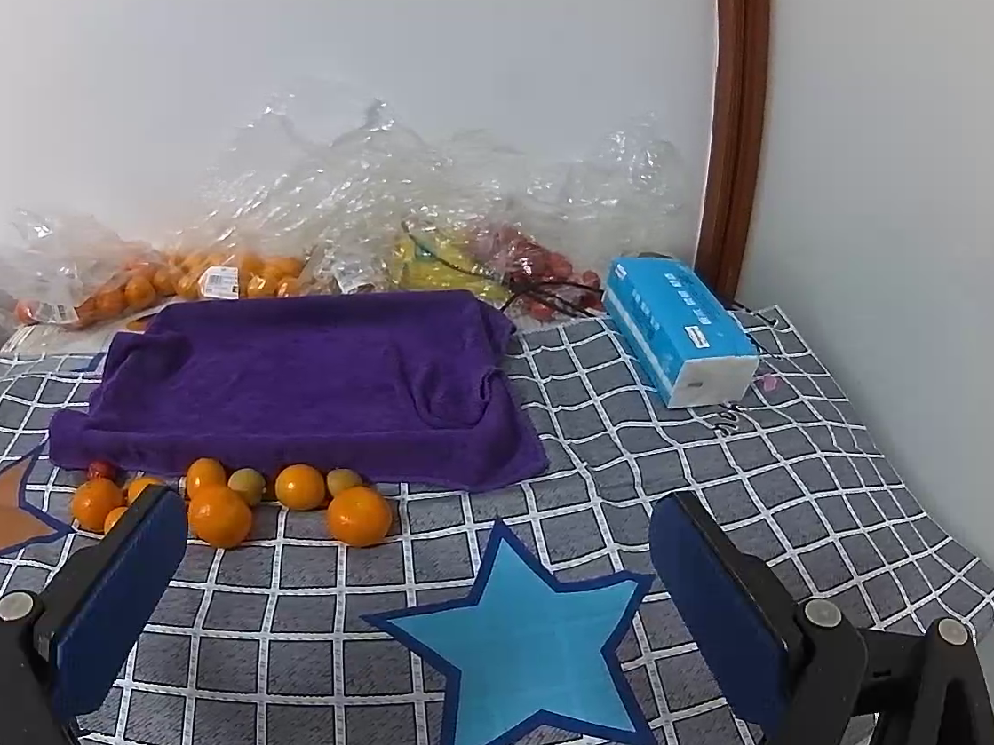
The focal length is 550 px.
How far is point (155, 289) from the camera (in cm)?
63.6
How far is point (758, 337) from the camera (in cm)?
51.5
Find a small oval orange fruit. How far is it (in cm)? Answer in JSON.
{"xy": [361, 518], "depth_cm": 33.0}
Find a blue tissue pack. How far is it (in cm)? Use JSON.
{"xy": [686, 342], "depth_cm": 40.5}
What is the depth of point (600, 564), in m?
0.303
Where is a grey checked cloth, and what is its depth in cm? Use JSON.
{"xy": [262, 734], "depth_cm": 22.5}
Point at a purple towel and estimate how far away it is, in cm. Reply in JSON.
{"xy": [385, 386], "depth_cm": 47.0}
